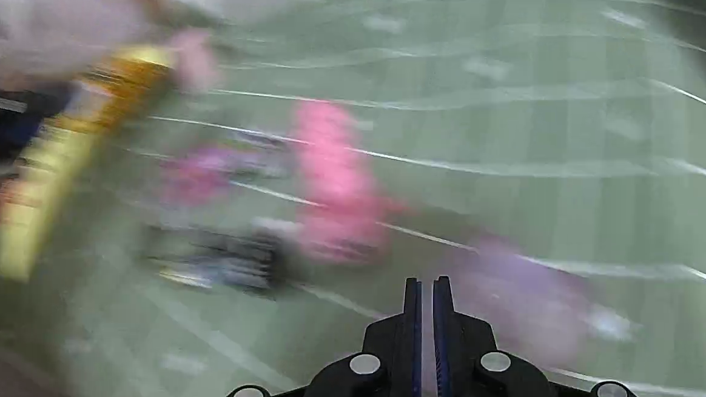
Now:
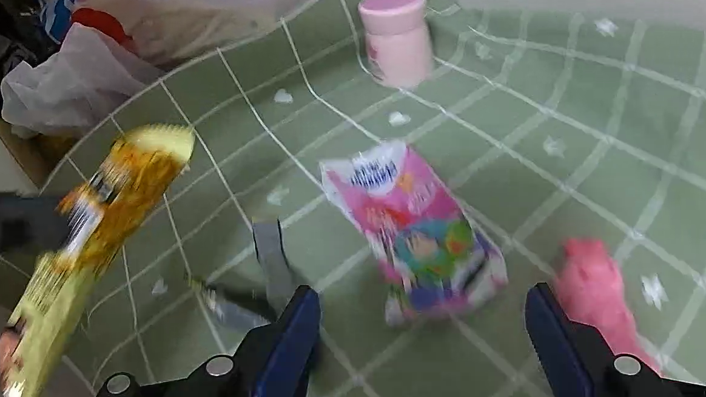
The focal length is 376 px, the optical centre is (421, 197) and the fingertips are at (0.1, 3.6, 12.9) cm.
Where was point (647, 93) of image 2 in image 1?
[345, 24]
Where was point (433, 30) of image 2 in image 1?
[224, 49]
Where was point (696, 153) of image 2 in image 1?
[361, 36]
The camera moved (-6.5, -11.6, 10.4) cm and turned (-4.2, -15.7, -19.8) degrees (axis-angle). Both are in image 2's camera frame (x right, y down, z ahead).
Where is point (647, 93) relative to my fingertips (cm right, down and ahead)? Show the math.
Same point in image 1: (345, 24)
Lens distortion: too large to triangulate
Depth by eye: about 19.1 cm
Right of the camera: about 13.7 cm
Down from the camera: about -6.3 cm
Offset = (right, down, depth) - fingertips = (13.7, -6.3, 19.1) - (0.1, 3.6, 12.9) = (13.6, -9.9, 6.2) cm
Between the fingers? no
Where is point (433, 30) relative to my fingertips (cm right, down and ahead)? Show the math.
Same point in image 1: (224, 49)
Lens distortion: too large to triangulate
Depth by eye: about 31.9 cm
Right of the camera: about 1.2 cm
Down from the camera: about -15.3 cm
Offset = (right, down, depth) - fingertips = (1.2, -15.3, 31.9) - (0.1, 3.6, 12.9) = (1.1, -18.9, 19.0) cm
Between the fingers? no
